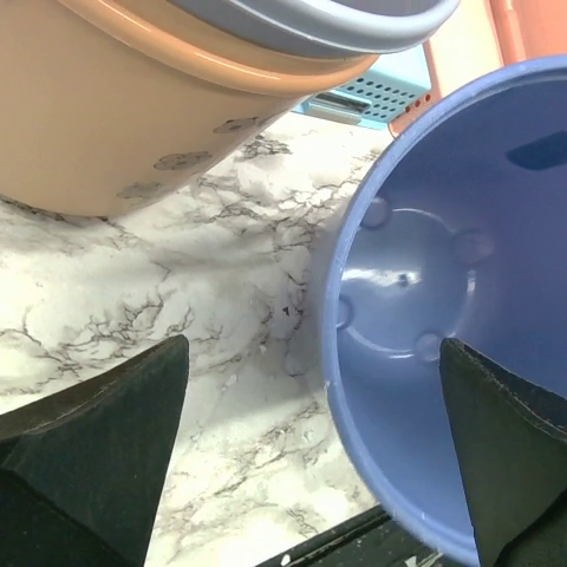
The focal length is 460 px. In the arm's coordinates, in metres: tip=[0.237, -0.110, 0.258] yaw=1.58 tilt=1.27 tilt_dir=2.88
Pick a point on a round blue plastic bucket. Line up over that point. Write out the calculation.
Round blue plastic bucket: pixel (528, 225)
Spot straight below the gripper: (103, 392)
Offset right in the picture ~ 0.211 m
Offset up in the picture ~ 0.114 m
Picture right, in the arm's axes = (cos(yaw), sin(yaw)) = (cos(1.58), sin(1.58)) = (-0.009, 1.000)
Picture up, in the arm's axes = (-sin(yaw), cos(yaw)) = (-1.000, -0.009)
Move = offset right * picture right + offset up * picture up = 0.211 * (-0.009, 1.000) + 0.114 * (-1.000, -0.009) = (-0.116, 0.210) m
New position = tip + move = (0.237, -0.110) + (-0.116, 0.210) = (0.121, 0.100) m
Distance to move = sqrt((-0.116)**2 + 0.210**2) = 0.240 m
Already lined up (within 0.02 m)? 0.240 >= 0.02, so no
